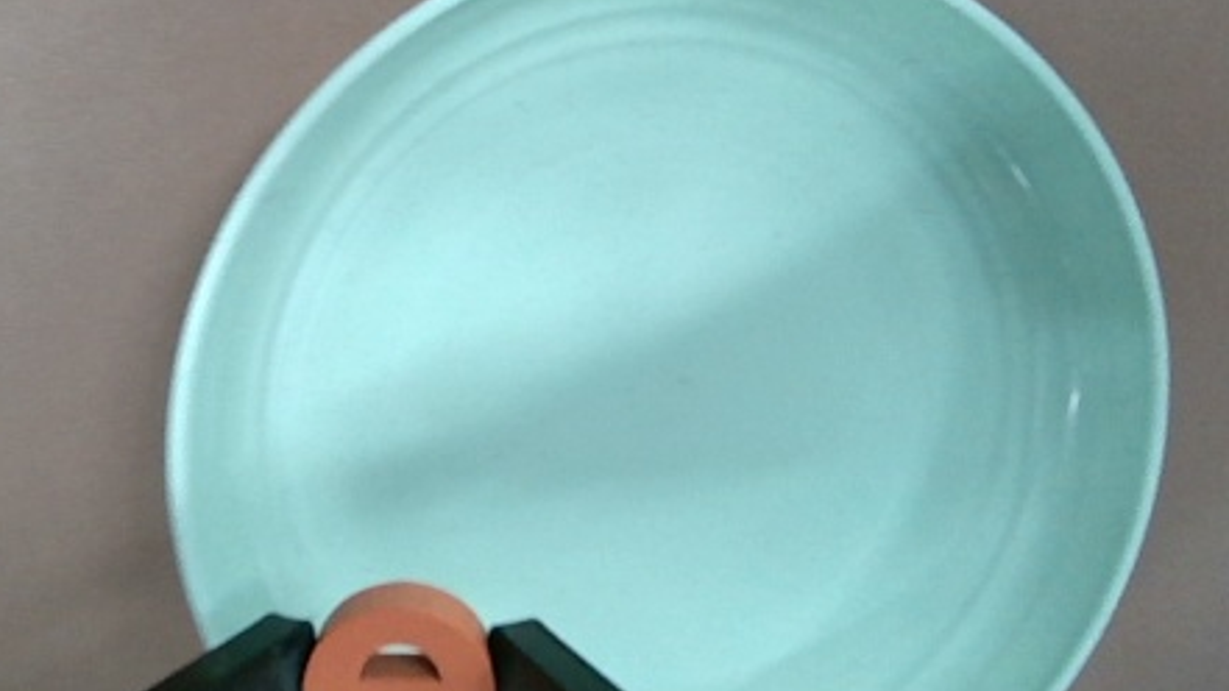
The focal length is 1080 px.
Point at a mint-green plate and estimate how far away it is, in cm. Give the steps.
Position in the image: (700, 394)
Endpoints: (221, 229), (1166, 418)
Apparent size = √((1166 − 221)² + (418 − 229)²) = 964 px
Physical size ≈ 19.3 cm
Depth = focal length × physical size / apparent size = 1080 × 19.3 / 964 = 21.6 cm
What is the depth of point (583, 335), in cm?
22.3
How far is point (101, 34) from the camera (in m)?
0.207
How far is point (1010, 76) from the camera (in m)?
0.209
